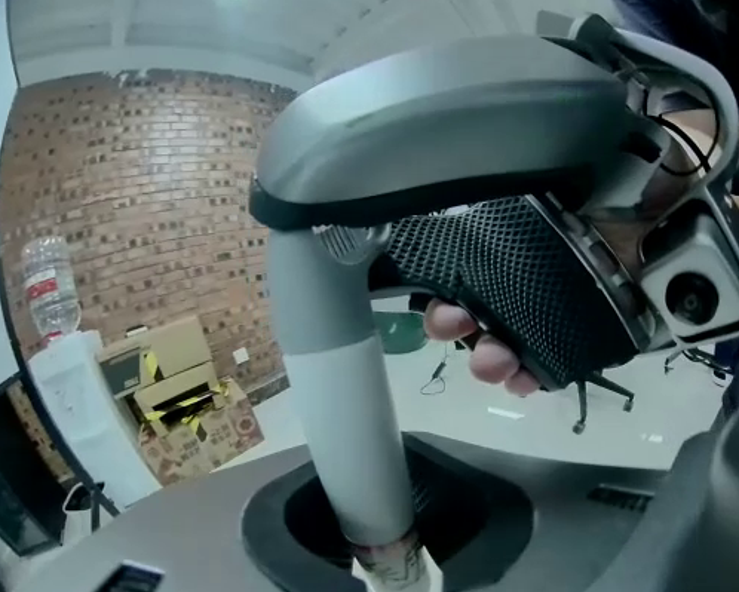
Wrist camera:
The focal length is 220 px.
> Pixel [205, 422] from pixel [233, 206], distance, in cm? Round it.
~130 cm
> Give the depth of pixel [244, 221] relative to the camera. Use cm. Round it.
~141 cm
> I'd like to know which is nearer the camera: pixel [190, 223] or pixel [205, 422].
pixel [205, 422]
